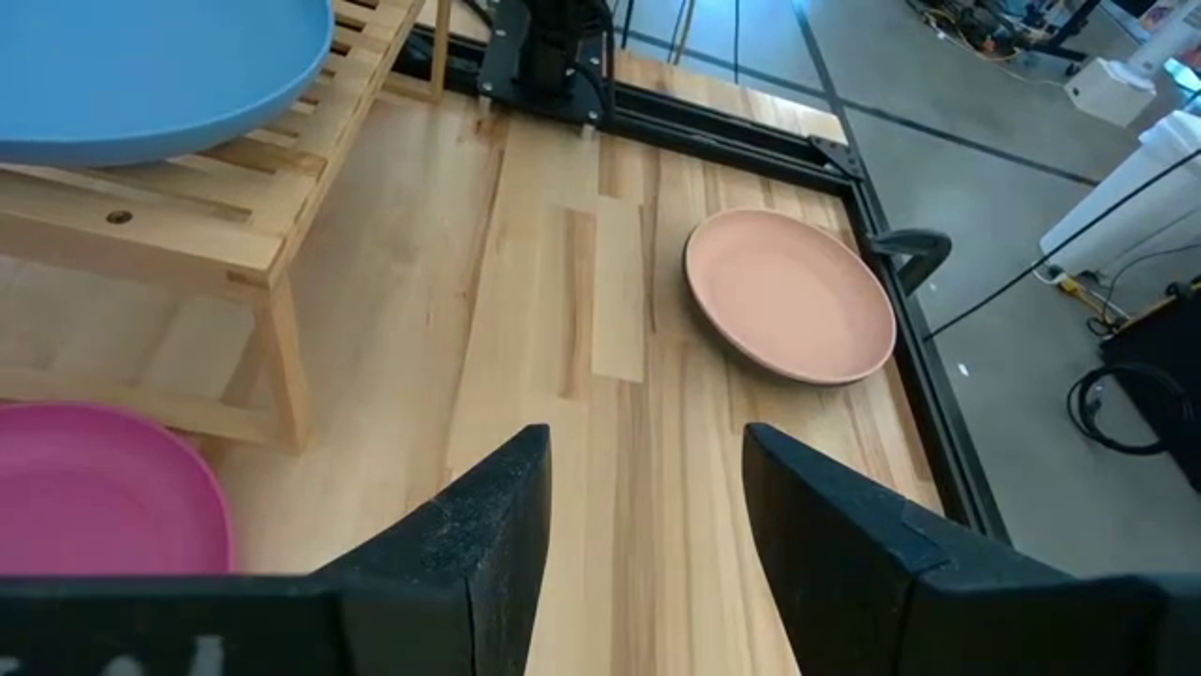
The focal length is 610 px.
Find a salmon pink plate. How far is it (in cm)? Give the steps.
Location: (790, 297)
Edges: (693, 232), (885, 360)
Size in the image = √((885 - 693)² + (360 - 232)²) = 231 px
Real size ≈ 19.8 cm
Depth = focal length · real size / size in the image = 610 · 19.8 / 231 = 52.3 cm
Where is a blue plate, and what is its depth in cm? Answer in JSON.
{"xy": [139, 77], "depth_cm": 25.9}
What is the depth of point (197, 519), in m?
0.311
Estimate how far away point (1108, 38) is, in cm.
389.3
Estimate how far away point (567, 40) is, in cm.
57.9
